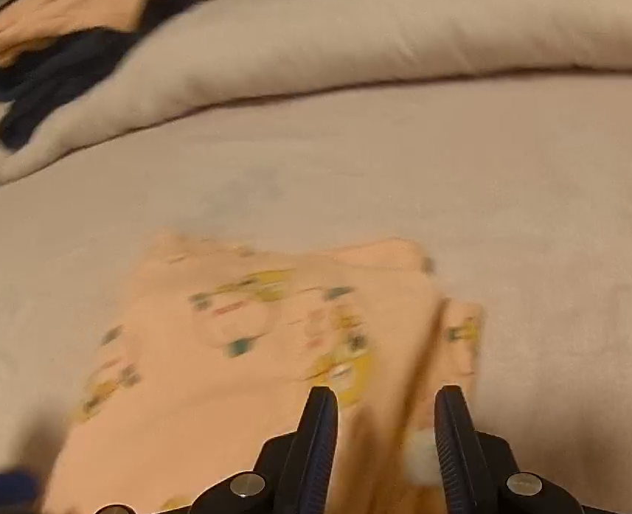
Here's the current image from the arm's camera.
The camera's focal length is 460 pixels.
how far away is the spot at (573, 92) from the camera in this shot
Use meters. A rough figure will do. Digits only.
0.26
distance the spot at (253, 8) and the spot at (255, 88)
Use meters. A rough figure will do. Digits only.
0.09
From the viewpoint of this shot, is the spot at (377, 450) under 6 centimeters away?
no
